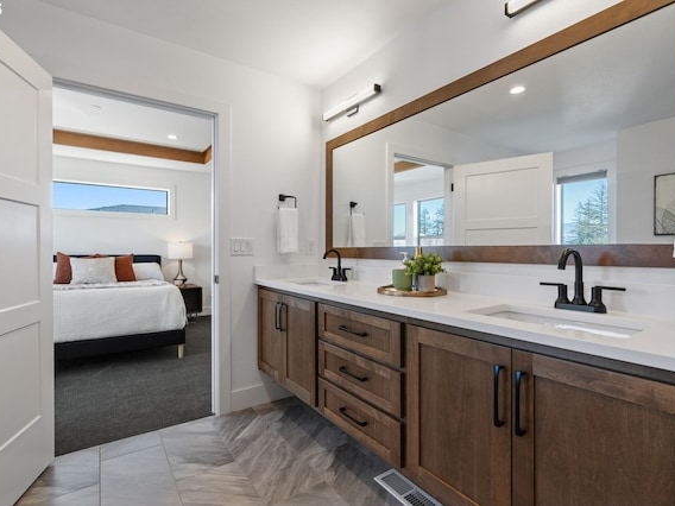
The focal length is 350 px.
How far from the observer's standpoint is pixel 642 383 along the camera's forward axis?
2.72ft

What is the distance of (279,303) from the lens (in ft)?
7.45

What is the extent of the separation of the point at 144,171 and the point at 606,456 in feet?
20.6

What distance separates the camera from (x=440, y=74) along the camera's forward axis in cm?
196

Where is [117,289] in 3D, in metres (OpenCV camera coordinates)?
(-2.24, 0.37, 3.53)

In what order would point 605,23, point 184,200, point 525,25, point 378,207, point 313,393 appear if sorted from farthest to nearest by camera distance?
point 184,200, point 378,207, point 313,393, point 525,25, point 605,23

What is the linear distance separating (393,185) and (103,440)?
2321 millimetres

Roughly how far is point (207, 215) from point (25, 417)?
481 centimetres

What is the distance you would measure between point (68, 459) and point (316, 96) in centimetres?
288

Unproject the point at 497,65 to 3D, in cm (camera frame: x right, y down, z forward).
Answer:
(75, -88, 169)

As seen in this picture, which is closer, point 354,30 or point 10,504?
point 10,504

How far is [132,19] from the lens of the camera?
2006 millimetres

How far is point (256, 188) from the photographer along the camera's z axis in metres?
2.57

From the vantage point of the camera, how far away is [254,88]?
8.44 feet

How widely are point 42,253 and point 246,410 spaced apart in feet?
5.16

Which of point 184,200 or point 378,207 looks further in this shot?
point 184,200

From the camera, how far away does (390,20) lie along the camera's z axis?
2070mm

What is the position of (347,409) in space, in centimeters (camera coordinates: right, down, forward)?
(5, 76, 173)

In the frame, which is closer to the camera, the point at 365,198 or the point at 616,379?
the point at 616,379

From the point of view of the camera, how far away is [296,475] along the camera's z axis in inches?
68.8

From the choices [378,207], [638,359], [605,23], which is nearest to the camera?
[638,359]

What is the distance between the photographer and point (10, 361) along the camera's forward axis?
1.53m

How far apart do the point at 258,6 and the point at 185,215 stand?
182 inches
